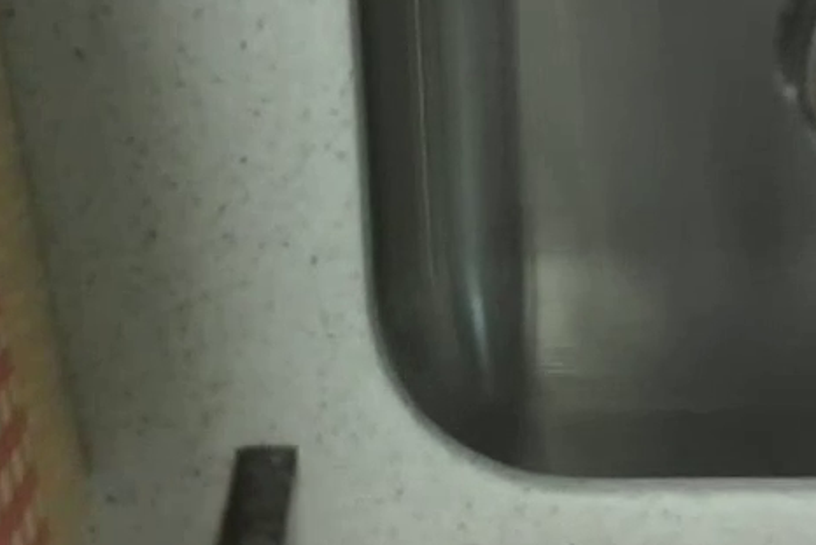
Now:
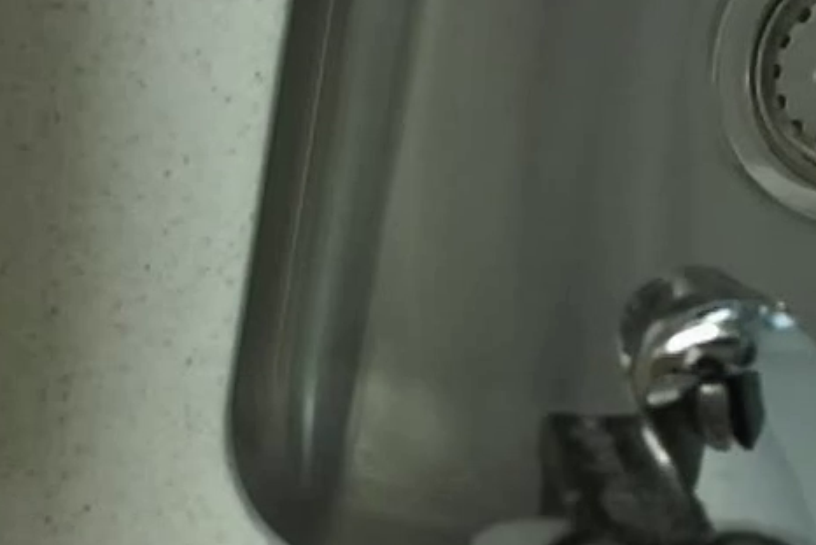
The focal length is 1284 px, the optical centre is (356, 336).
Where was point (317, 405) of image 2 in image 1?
[486, 299]
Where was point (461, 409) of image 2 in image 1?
[649, 278]
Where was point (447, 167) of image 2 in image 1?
[578, 5]
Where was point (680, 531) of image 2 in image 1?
on the gripper
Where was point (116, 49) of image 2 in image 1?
out of view
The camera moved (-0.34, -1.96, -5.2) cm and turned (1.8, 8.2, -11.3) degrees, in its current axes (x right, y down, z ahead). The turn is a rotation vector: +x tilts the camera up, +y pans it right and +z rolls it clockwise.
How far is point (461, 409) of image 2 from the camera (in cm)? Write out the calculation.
In image 1: (649, 278)
Lens distortion: small
Corrected for the turn = (649, 278) rotated by (-1.8, -8.2, 11.3) degrees = (463, 358)
Disparity in y = 358 − 409 = -51 px
Pixels from centre = 358 − 336 = 22 px
Depth = (focal length × move down − pixels from centre × move ahead) ÷ disparity = (1284 × (-1.96) − 22 × (-5.2)) ÷ (-51) = (-2516.64 − (-114.4)) ÷ (-51) = -2402.24 ÷ (-51) = 47.1 cm
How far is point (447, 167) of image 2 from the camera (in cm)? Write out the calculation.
In image 1: (578, 5)
Lens distortion: small
Corrected for the turn = (578, 5) rotated by (-1.8, -8.2, 11.3) degrees = (447, 84)
Disparity in y = 84 − 167 = -83 px
Pixels from centre = 84 − 336 = -252 px
Depth = (focal length × move down − pixels from centre × move ahead) ÷ disparity = (1284 × (-1.96) − (-252) × (-5.2)) ÷ (-83) = (-2516.64 − 1310.4) ÷ (-83) = -3827.04 ÷ (-83) = 46.1 cm
